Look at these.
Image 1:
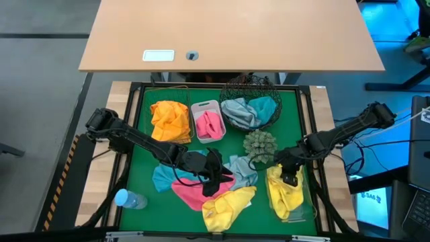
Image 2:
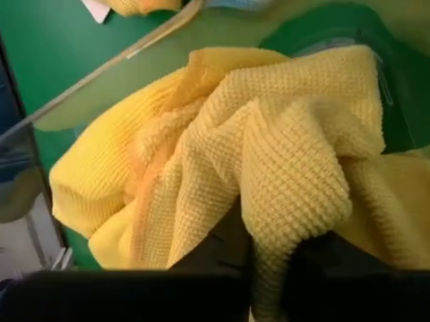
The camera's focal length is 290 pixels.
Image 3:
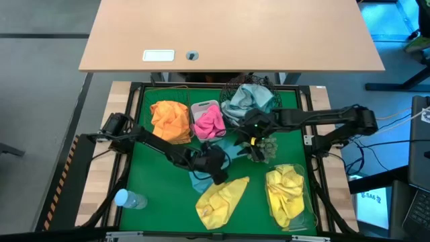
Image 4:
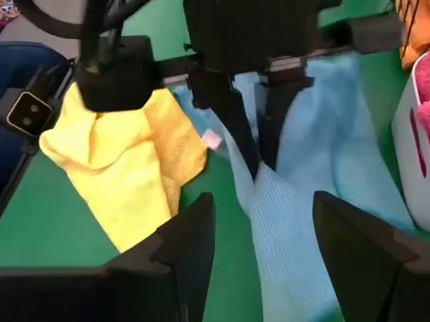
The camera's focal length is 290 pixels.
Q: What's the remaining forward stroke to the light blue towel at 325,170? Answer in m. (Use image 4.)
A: 0.166 m in the pointing direction.
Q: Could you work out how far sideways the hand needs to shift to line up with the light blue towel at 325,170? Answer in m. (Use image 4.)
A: That's 0.078 m to the right.
